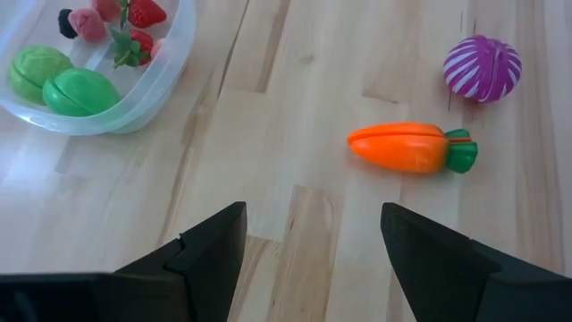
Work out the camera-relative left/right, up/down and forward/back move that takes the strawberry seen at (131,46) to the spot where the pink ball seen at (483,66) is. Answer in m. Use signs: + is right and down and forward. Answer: [0.293, 0.031, -0.037]
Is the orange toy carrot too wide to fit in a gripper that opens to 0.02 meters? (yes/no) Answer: yes
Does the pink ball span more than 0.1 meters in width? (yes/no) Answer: no
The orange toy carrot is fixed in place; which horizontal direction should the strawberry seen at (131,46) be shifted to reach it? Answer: right
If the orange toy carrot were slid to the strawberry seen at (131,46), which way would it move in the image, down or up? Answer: up
